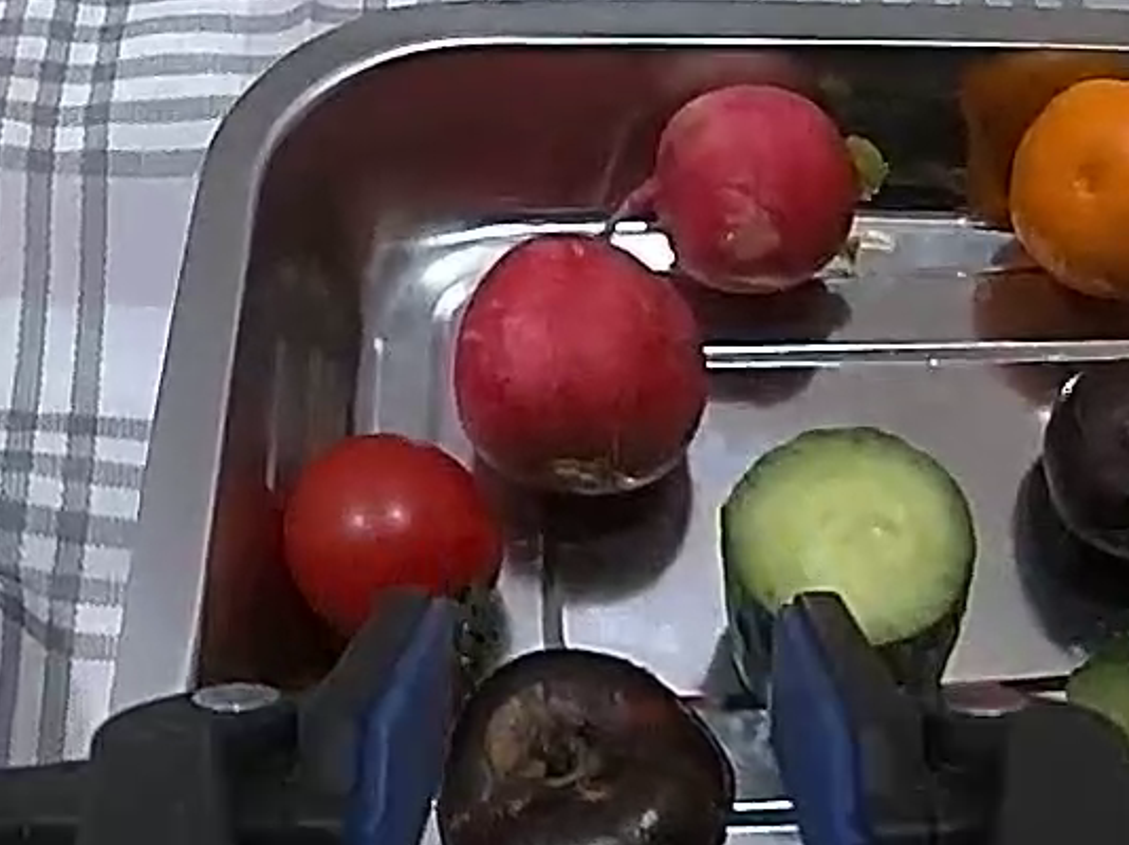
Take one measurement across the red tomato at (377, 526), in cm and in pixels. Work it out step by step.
Actual size ≈ 3.0 cm
Opposite edges: (286, 559), (479, 490)
Size in the image = √((479 - 286)² + (559 - 490)²) = 205 px
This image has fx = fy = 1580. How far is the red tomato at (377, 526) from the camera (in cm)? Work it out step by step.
Depth = focal length × actual size / size in the image = 1580 × 3.0 / 205 = 23.1 cm
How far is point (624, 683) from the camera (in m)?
0.216
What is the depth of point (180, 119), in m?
0.291
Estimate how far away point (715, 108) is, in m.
0.277
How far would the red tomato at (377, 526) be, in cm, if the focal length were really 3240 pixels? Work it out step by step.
Depth = focal length × actual size / size in the image = 3240 × 3.0 / 205 = 47.4 cm
